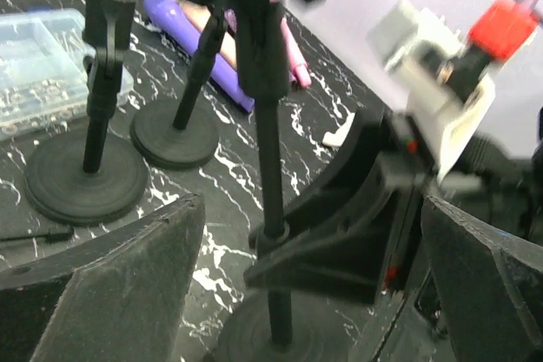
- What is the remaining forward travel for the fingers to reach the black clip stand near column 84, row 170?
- About 155mm
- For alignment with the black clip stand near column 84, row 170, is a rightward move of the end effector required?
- No
